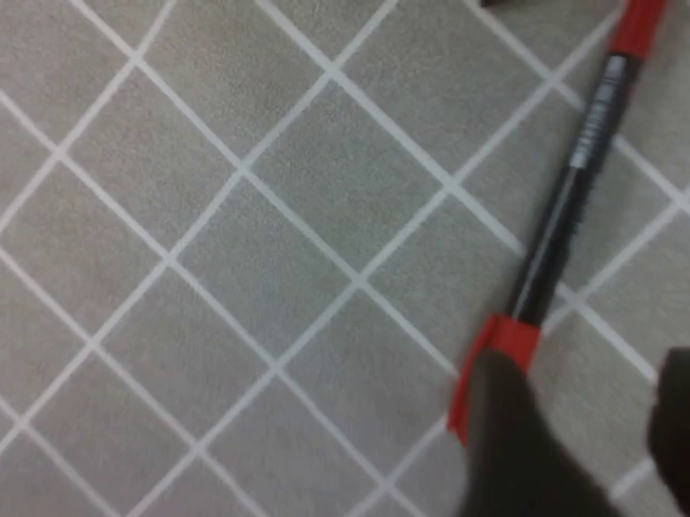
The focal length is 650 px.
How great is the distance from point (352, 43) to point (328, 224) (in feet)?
0.171

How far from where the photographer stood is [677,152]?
174 millimetres

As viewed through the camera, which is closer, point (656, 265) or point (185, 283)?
point (656, 265)

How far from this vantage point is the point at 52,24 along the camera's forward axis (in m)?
0.202

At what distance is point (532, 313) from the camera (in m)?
0.181

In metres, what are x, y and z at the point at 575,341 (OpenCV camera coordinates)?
(0.067, 0.021, 0.184)

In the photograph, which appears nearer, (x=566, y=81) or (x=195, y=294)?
(x=566, y=81)

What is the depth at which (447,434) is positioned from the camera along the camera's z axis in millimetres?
194

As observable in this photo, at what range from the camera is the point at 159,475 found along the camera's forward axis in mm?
213

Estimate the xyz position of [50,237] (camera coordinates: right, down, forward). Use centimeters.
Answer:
(-9.2, -0.9, 21.0)

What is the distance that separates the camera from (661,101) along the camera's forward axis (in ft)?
0.569

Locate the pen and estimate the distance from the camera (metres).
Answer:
(566, 206), 0.176 metres

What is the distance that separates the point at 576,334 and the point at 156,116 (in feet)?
0.456

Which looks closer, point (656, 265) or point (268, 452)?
point (656, 265)

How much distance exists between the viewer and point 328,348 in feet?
0.649

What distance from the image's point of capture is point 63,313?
213mm

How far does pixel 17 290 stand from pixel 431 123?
14.3 centimetres

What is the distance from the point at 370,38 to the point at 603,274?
0.093 metres
